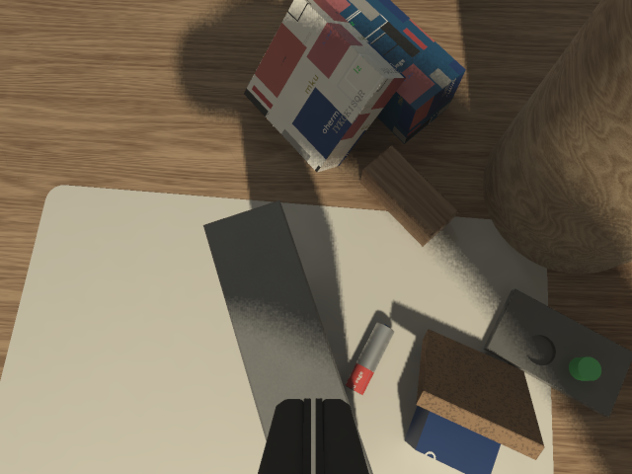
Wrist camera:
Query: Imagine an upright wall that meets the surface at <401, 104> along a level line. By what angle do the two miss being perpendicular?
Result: 89 degrees
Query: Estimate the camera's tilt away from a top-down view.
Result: 15 degrees
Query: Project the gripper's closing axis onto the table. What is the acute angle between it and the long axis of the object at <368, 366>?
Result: 61 degrees
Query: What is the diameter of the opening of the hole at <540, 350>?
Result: 2 cm
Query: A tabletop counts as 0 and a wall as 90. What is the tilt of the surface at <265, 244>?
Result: 0 degrees
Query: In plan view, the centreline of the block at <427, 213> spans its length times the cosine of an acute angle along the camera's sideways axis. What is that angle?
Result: 49 degrees
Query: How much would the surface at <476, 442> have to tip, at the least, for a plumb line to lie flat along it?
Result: 90 degrees
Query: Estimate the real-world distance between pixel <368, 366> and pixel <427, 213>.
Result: 12 cm
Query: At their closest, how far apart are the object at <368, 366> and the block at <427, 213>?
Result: 7 cm
